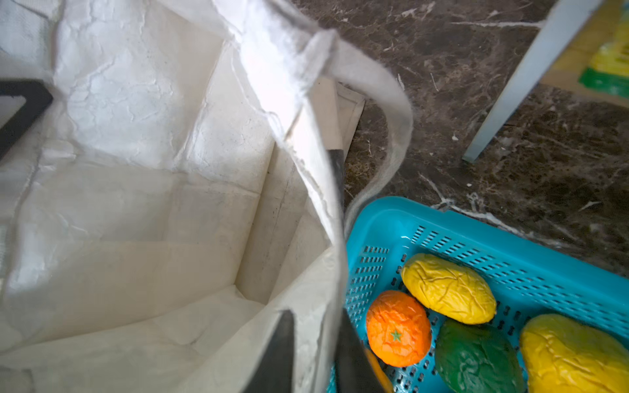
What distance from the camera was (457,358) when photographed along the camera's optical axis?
19.2 cm

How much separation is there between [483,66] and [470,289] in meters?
0.25

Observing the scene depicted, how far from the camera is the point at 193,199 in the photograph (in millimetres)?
297

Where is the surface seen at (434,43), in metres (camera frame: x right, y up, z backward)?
(0.166, 0.194, -0.301)

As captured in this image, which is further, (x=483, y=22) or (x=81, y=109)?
(x=483, y=22)

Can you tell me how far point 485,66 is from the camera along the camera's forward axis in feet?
0.90

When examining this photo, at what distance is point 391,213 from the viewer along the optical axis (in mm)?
195

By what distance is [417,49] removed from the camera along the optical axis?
1.015 feet

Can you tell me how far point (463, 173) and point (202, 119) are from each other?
0.33 m

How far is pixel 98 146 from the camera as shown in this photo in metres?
0.22

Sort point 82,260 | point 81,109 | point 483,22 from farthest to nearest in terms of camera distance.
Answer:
point 483,22
point 82,260
point 81,109

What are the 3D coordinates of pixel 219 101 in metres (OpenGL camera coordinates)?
(-0.122, 0.113, -0.282)

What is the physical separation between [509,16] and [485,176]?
192 mm

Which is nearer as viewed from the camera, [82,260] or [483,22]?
[82,260]

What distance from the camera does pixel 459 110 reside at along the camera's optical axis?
0.913 feet

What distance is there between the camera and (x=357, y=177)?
31.5 centimetres

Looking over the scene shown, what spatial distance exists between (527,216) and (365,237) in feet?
0.62

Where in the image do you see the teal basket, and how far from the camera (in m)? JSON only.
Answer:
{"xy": [510, 245], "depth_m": 0.156}
